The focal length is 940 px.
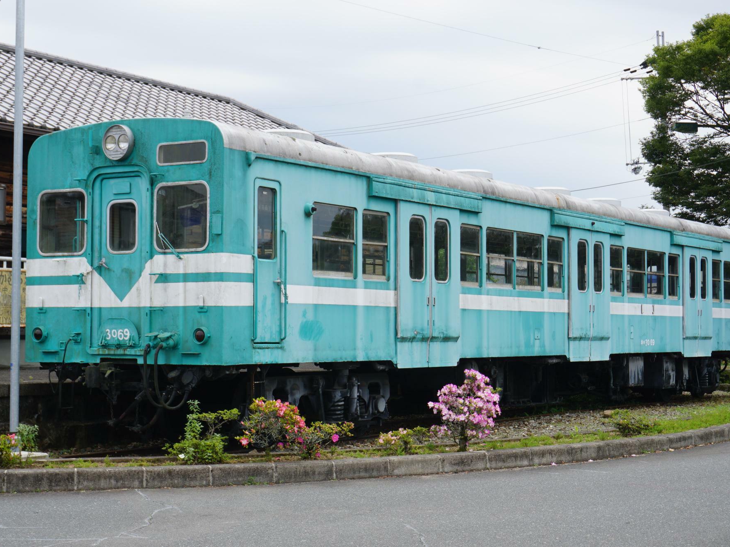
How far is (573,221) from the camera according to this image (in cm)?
1483

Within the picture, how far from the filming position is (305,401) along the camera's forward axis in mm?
11010

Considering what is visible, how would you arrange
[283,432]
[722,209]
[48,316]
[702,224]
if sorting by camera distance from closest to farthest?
[283,432], [48,316], [702,224], [722,209]

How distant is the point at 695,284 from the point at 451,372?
7620 mm

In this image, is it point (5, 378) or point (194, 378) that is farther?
point (5, 378)

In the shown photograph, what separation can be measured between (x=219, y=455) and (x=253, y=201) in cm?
262

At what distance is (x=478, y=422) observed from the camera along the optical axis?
954 centimetres

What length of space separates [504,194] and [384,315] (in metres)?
3.38

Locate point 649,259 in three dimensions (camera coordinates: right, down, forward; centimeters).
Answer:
(519, -25, 1709)

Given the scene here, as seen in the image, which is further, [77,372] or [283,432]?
[77,372]

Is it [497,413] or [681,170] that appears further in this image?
[681,170]

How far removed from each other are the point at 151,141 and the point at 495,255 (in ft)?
17.9

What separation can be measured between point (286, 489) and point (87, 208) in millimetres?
4100

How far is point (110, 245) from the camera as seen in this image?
393 inches

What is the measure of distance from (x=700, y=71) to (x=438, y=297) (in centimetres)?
2508

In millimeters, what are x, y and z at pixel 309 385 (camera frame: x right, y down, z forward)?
(-643, 1285, 10791)

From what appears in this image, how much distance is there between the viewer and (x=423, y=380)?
42.9 ft

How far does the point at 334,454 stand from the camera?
9.11 meters

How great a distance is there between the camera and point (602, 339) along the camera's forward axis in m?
15.5

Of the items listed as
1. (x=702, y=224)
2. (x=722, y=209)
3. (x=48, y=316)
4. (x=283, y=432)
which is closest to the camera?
(x=283, y=432)

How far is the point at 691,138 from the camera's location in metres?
34.5

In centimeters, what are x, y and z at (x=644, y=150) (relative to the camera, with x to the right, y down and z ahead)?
(1063, -469, 3556)

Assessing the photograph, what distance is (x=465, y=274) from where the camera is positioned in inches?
497
